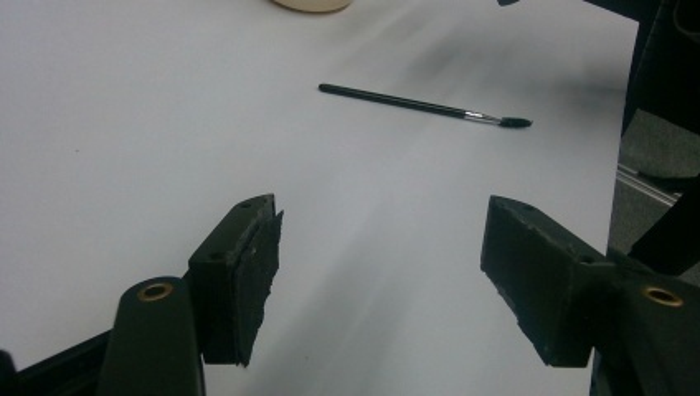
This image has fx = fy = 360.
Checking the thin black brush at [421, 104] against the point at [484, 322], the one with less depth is the point at [484, 322].
